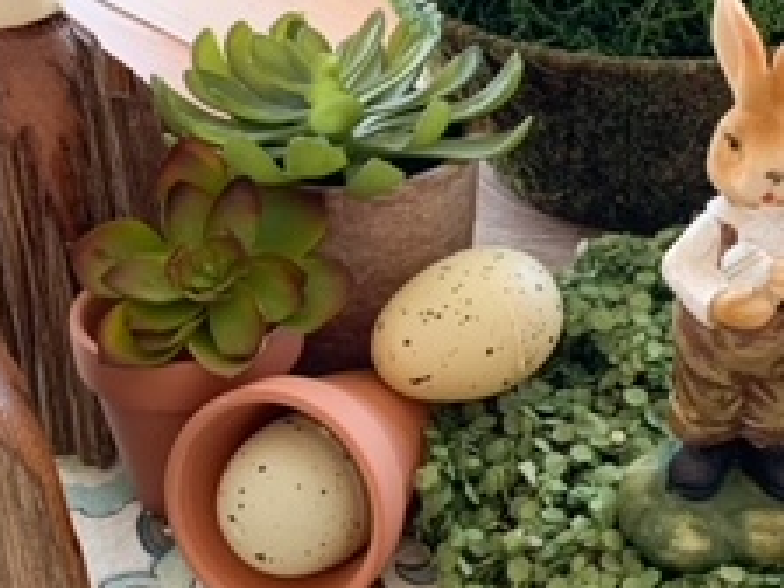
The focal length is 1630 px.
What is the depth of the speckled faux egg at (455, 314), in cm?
67.1
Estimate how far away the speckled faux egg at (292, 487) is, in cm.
63.3
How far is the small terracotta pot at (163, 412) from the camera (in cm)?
65.6
